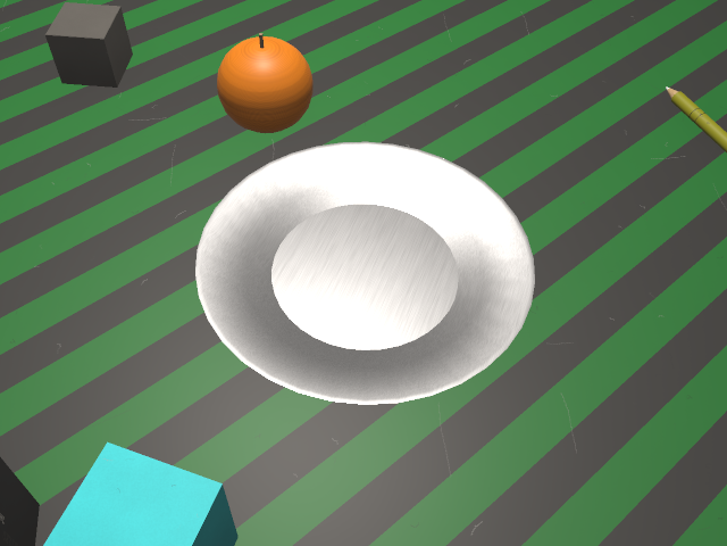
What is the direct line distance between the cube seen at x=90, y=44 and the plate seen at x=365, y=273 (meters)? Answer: roughly 0.270 m
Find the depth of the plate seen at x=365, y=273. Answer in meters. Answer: The plate seen at x=365, y=273 sits about 0.444 m away.
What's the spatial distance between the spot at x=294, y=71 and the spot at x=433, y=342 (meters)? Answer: I get 0.209 m.
